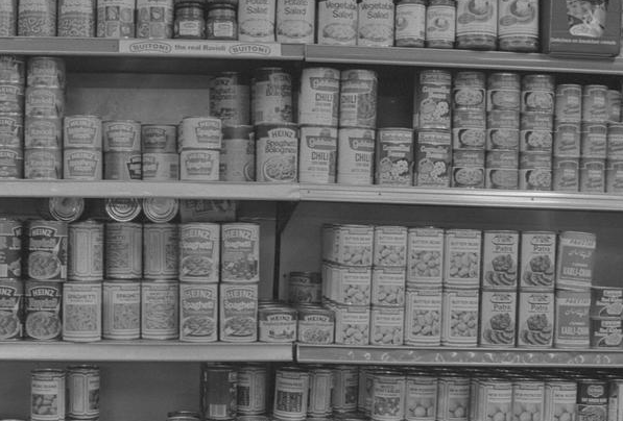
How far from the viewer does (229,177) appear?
2.55 meters

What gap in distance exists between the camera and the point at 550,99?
268cm

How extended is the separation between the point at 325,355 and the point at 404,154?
60 centimetres

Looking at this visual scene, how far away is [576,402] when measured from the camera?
2.66 m

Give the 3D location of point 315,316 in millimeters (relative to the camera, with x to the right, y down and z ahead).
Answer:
(11, 291, 2524)

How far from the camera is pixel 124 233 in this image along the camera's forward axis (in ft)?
8.09

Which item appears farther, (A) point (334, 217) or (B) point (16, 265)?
(A) point (334, 217)

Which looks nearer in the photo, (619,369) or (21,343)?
(21,343)

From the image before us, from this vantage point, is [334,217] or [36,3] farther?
[334,217]

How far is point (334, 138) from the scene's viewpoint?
2.58m

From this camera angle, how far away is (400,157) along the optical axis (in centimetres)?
260

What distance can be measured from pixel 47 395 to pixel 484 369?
129 cm

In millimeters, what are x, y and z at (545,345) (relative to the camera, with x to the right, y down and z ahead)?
(647, 380, 2626)

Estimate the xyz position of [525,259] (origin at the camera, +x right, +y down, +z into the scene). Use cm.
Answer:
(59, 14, 261)

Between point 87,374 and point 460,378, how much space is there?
1053 mm

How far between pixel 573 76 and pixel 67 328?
65.8 inches

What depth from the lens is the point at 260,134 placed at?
8.34 feet

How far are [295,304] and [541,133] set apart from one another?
0.83m

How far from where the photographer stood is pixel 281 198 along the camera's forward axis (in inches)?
96.3

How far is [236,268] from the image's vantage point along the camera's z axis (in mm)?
2475

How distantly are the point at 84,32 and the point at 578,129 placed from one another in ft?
4.60
